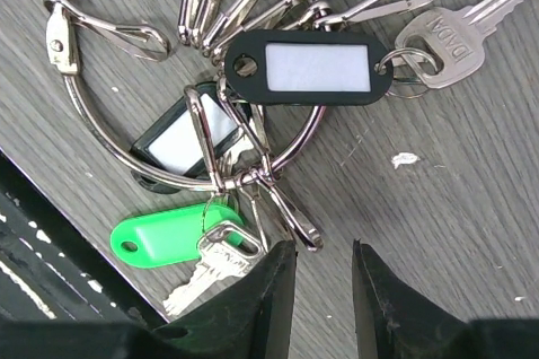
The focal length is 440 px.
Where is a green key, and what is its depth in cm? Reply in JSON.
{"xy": [160, 238], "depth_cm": 15.9}
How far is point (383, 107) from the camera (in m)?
0.146
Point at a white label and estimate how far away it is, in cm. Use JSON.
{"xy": [298, 68], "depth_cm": 12.5}
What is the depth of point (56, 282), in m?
0.172
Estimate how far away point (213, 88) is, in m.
0.137
